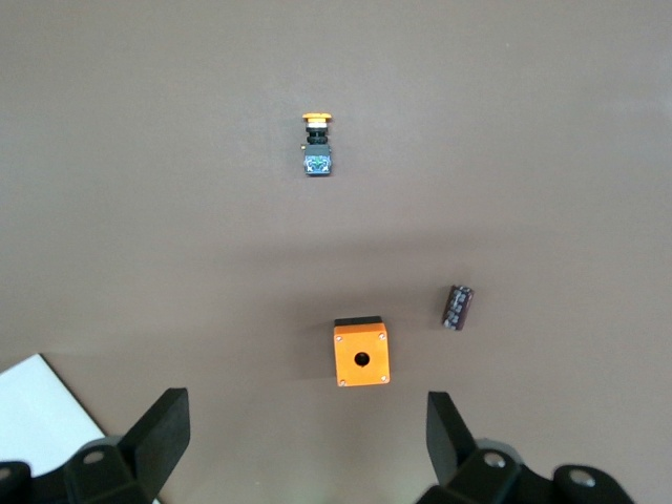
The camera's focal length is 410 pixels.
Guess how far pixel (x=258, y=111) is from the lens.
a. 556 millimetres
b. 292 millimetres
a.

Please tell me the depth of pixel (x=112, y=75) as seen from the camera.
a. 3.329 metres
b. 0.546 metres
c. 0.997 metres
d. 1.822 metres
b.

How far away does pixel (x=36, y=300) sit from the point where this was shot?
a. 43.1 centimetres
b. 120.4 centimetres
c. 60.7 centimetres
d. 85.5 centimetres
c.

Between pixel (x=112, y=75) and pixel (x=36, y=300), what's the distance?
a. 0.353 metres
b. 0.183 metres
a.

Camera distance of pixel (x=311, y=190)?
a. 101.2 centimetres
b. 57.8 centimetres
b.

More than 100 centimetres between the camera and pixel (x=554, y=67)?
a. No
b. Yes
a.

